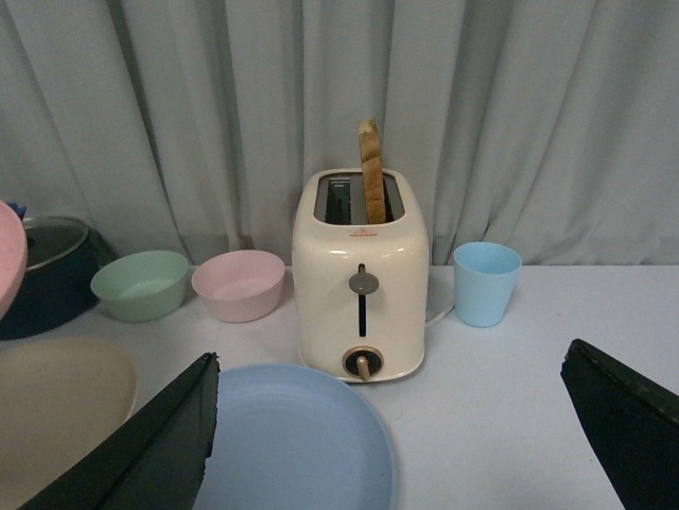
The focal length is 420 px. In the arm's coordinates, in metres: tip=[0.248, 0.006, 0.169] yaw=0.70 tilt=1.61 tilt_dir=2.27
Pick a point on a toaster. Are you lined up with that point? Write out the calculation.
Toaster: at (361, 271)
Where the gripper would land, going straight down: below the picture
Offset right in the picture ≈ 0.005 m
Offset up in the picture ≈ 0.232 m
Picture right, in the arm's axes = (cos(yaw), sin(yaw)) = (cos(0.70), sin(0.70)) = (0.765, 0.644)
Picture up, in the arm's axes = (-sin(yaw), cos(yaw)) = (-0.644, 0.765)
Move = offset right × picture right + offset up × picture up = 0.005 × (0.765, 0.644) + 0.232 × (-0.644, 0.765) = (-0.146, 0.181) m
New position = tip + move = (0.248, 0.006) + (-0.146, 0.181) = (0.102, 0.187) m
Distance to move = √((-0.146)² + 0.181²) = 0.233 m
Lined up (within 0.02 m)? 0.233 ≥ 0.02, so no
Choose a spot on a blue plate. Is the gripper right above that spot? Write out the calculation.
Blue plate: at (292, 441)
Where the gripper would land, going straight down: below the picture
Offset right in the picture ≈ -0.059 m
Offset up in the picture ≈ 0.179 m
Picture right, in the arm's axes = (cos(yaw), sin(yaw)) = (cos(0.70), sin(0.70)) = (0.765, 0.644)
Picture up, in the arm's axes = (-sin(yaw), cos(yaw)) = (-0.644, 0.765)
Move = offset right × picture right + offset up × picture up = -0.059 × (0.765, 0.644) + 0.179 × (-0.644, 0.765) = (-0.160, 0.099) m
New position = tip + move = (0.248, 0.006) + (-0.160, 0.099) = (0.088, 0.105) m
Distance to move = √((-0.160)² + 0.099²) = 0.188 m
Lined up (within 0.02 m)? 0.188 ≥ 0.02, so no
